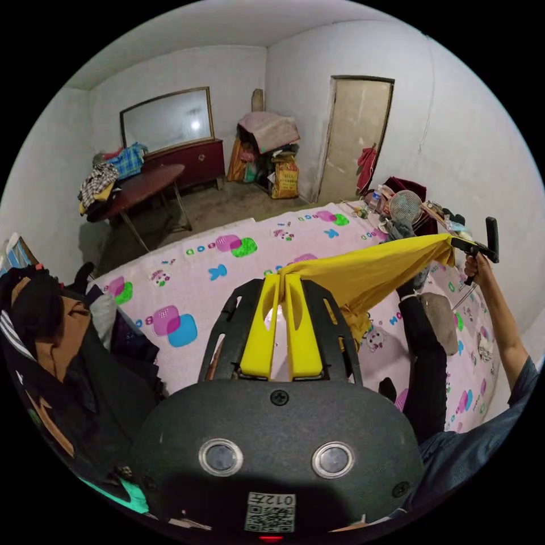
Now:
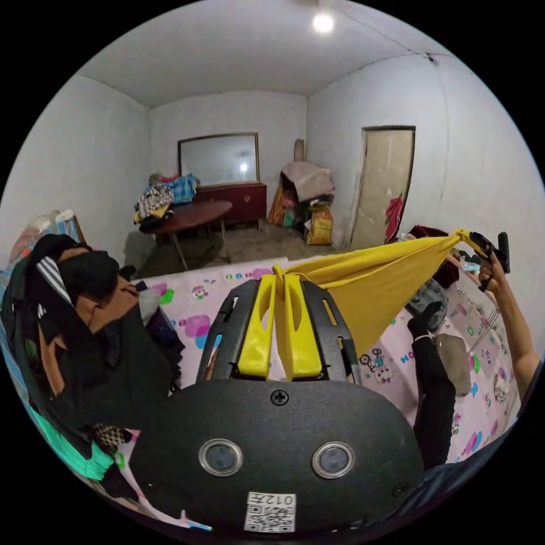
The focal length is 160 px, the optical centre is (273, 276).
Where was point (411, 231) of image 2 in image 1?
[387, 183]
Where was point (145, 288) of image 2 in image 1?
[98, 293]
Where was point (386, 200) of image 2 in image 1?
[358, 150]
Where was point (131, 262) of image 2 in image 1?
[89, 258]
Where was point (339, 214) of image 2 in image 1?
[305, 164]
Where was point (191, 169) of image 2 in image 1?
[136, 137]
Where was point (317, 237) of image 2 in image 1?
[283, 190]
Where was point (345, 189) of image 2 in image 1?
[311, 138]
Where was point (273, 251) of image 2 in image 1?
[237, 210]
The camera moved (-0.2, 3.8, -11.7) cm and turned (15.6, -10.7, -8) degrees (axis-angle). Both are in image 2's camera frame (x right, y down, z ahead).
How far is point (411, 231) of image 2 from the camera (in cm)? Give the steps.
Match in image 1: (387, 183)
Lens distortion: too large to triangulate
Depth by eye ≈ 116.1 cm
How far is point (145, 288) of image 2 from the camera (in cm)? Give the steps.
Match in image 1: (98, 293)
Lens distortion: too large to triangulate
Depth by eye ≈ 59.8 cm
